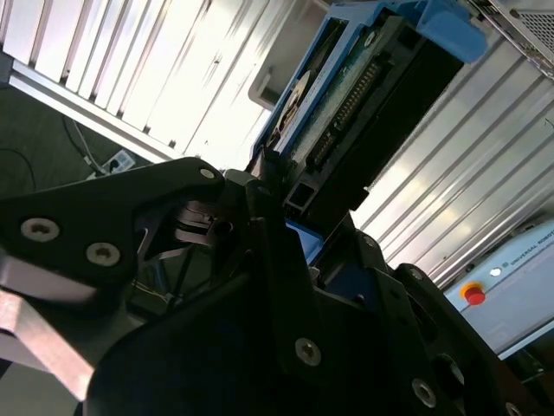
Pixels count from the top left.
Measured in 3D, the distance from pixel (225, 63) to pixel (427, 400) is 0.436 m.
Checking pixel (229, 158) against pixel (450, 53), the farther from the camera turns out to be pixel (229, 158).
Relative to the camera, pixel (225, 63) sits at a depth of 0.435 m.
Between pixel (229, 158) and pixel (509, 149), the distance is 0.400 m.
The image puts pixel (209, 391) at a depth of 0.060 m.
